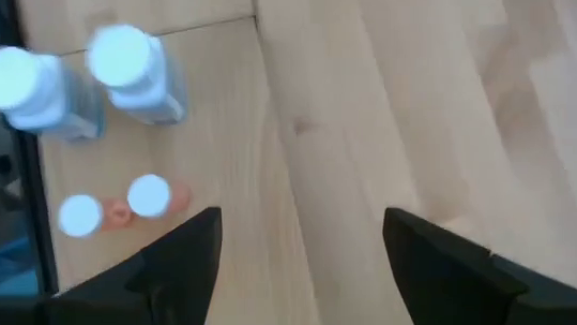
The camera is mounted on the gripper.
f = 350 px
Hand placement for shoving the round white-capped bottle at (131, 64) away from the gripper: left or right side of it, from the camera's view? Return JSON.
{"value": "right"}
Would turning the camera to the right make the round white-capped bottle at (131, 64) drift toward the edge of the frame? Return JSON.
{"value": "yes"}
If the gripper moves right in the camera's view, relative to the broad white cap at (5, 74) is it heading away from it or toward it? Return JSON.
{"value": "away from it"}
